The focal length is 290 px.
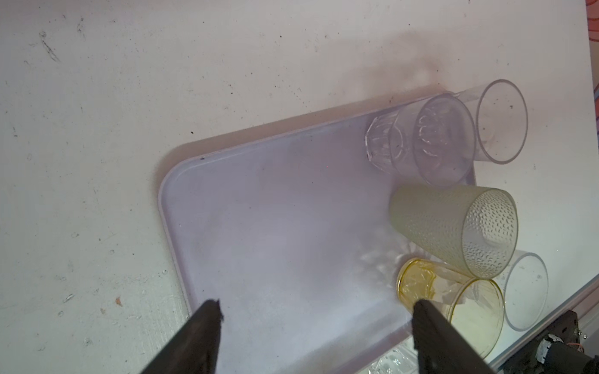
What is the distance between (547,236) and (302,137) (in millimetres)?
485

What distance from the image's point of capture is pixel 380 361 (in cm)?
36.6

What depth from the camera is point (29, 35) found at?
22.0cm

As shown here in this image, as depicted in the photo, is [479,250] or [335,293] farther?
[335,293]

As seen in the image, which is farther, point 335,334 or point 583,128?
point 583,128

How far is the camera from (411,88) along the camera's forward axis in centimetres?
35.1

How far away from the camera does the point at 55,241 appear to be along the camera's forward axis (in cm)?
24.5

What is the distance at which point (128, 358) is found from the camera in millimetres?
275

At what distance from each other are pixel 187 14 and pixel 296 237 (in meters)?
0.227

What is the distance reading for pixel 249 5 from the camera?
0.270 m

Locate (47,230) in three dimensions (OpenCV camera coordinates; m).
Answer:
(-0.195, 0.030, 0.242)

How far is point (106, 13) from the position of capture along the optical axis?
9.19 inches

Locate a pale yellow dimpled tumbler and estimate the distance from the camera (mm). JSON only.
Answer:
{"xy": [455, 227], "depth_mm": 258}

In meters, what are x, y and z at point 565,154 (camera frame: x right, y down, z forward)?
(0.479, -0.054, 0.487)

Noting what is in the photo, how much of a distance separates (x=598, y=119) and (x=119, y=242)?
33.35 inches

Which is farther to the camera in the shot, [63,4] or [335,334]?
[335,334]

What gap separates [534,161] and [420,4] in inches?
12.55

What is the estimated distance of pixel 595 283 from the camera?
0.557 m
